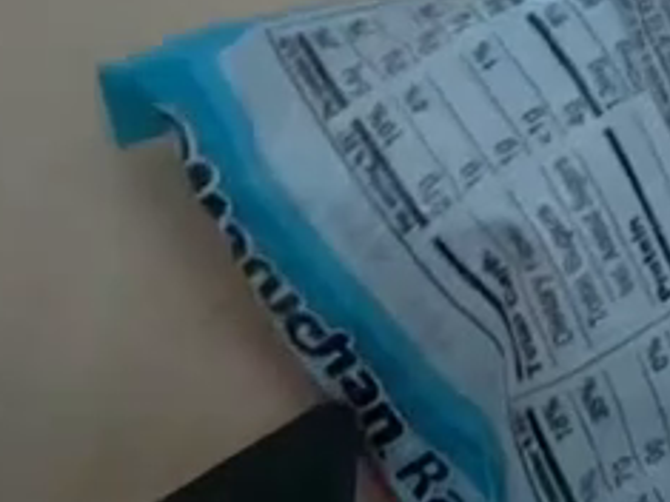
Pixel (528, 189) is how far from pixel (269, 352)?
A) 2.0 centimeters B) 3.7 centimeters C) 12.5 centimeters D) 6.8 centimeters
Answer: B) 3.7 centimeters
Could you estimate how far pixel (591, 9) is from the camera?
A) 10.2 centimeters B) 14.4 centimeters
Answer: A) 10.2 centimeters
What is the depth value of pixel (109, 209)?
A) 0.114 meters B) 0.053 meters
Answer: A) 0.114 meters
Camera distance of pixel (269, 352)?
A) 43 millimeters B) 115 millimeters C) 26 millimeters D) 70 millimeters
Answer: B) 115 millimeters
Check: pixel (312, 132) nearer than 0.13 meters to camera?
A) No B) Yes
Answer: B) Yes
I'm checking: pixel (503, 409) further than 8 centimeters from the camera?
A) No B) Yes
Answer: B) Yes
